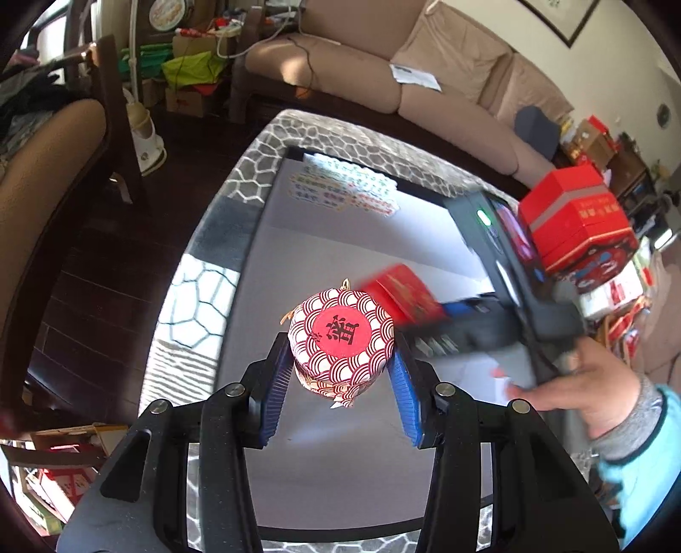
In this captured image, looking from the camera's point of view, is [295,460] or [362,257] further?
[362,257]

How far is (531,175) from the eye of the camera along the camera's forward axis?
0.825 m

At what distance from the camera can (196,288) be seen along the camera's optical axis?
0.241 m

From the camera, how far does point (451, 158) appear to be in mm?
829

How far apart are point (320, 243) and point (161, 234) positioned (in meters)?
0.602

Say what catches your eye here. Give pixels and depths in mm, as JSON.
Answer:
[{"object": "beige sofa", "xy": [383, 72], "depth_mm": 673}, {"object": "little round jar", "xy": [341, 340], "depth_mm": 107}, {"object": "bench", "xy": [256, 170], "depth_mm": 328}]

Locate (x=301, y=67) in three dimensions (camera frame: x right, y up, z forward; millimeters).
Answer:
(-114, 671, 635)

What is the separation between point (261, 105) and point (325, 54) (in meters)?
0.294

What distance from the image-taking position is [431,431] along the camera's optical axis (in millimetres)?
66

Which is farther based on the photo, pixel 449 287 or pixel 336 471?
pixel 449 287

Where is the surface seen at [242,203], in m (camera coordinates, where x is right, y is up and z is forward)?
(-0.117, 0.092, 0.301)

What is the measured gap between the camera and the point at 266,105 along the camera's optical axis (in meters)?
0.780

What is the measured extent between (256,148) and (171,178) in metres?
0.599

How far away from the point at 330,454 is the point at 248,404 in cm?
19.3

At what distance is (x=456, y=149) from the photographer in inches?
31.11

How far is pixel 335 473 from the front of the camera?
20.7cm

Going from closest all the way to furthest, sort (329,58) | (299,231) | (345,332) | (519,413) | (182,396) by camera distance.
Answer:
(519,413) < (345,332) < (182,396) < (299,231) < (329,58)

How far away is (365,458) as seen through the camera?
22.2 cm
